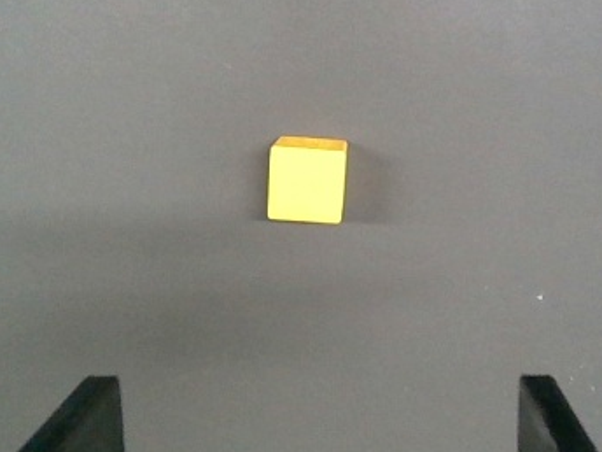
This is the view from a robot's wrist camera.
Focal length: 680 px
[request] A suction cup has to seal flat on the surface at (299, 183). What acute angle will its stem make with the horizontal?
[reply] roughly 86 degrees
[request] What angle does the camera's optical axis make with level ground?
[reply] roughly 75 degrees
